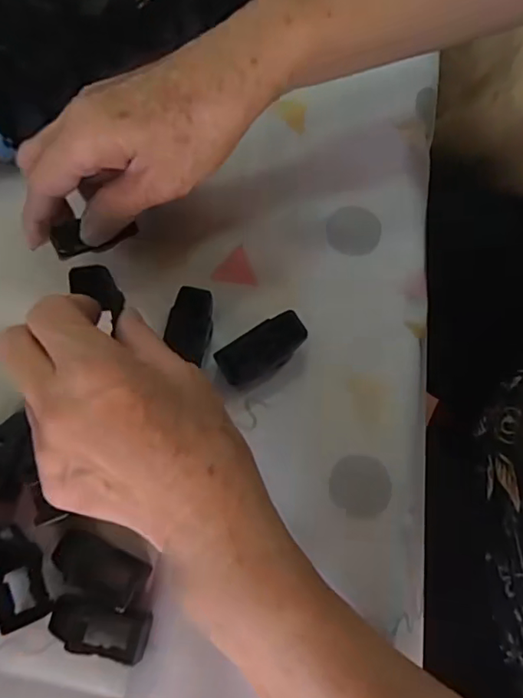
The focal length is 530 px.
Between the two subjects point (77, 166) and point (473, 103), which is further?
point (473, 103)

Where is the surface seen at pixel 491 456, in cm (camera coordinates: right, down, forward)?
(15.4, 7.2, 35.9)

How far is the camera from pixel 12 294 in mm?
311

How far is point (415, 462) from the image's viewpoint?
11.41 inches

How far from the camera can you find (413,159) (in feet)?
1.074

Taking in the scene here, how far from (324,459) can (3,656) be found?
0.192m

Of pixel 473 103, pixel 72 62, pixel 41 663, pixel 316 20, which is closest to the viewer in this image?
pixel 316 20

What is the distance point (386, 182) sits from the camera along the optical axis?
1.062 ft

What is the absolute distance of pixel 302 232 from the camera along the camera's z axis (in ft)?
1.040

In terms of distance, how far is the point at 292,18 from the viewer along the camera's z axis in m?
0.235

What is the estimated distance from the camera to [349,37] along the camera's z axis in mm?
245

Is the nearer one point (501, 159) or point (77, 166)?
point (77, 166)

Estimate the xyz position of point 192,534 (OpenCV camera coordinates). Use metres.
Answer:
(-0.027, 0.072, 0.209)

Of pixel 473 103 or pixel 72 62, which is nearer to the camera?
pixel 72 62

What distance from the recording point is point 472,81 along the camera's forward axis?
42.1 centimetres

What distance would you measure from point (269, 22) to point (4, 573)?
29.9cm

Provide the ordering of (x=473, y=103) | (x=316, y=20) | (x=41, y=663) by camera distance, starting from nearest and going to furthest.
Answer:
1. (x=316, y=20)
2. (x=41, y=663)
3. (x=473, y=103)

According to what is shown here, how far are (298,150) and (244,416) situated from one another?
0.536 ft

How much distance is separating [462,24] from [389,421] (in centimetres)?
20.2

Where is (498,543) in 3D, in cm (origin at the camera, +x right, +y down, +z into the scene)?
(15.0, 12.3, 34.0)

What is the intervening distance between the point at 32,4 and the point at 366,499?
348 mm

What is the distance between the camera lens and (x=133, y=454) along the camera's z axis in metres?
0.211
